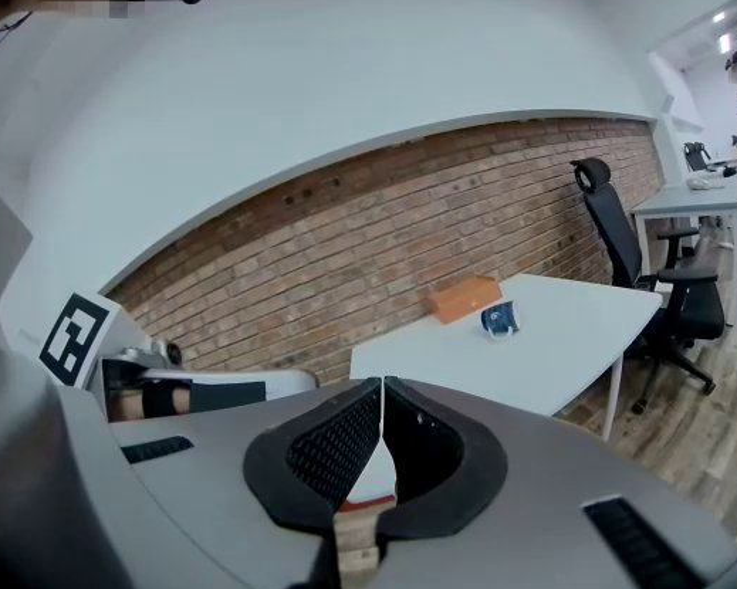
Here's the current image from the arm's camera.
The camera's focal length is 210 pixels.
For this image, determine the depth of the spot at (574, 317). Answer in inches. 15.9 inches.
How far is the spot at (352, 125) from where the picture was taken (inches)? 23.0 inches.
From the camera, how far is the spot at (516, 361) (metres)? 0.400 metres.
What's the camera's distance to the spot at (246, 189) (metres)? 0.623 metres.
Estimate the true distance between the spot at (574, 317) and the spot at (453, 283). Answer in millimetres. 465 millimetres.
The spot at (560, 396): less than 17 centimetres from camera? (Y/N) N.
